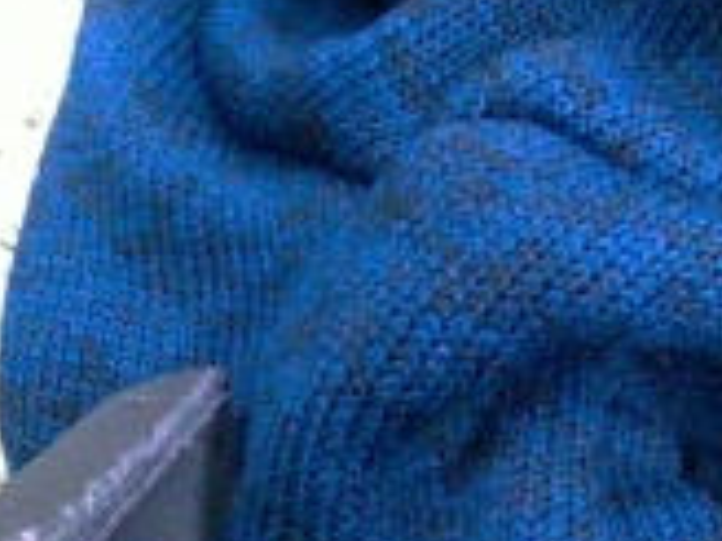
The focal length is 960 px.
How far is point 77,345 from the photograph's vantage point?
0.115m

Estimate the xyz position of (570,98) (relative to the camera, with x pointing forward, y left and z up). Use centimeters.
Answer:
(8.6, -1.9, 1.5)

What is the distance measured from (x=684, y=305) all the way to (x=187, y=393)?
0.044 m

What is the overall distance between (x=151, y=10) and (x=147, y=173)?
21mm

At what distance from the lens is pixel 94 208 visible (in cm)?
11.9

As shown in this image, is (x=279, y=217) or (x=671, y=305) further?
(x=279, y=217)

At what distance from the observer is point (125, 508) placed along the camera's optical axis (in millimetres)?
75

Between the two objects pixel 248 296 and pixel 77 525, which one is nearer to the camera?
pixel 77 525

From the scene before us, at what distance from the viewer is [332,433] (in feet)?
0.280

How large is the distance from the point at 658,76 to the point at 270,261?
4.3 centimetres

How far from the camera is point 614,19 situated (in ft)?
0.295

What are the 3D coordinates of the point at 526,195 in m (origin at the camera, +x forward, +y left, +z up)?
(0.082, -0.014, 0.006)

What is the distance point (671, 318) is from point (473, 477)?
0.024 m

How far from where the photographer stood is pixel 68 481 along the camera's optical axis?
7.6 cm

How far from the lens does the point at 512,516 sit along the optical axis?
84mm

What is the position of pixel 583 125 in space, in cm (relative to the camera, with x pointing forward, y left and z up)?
(8.5, -2.0, 1.3)

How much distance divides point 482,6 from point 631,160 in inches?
0.86

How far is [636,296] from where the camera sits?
0.079 meters

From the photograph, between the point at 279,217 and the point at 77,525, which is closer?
the point at 77,525

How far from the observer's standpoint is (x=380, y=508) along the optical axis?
0.286 feet

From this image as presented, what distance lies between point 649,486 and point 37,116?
0.139 m
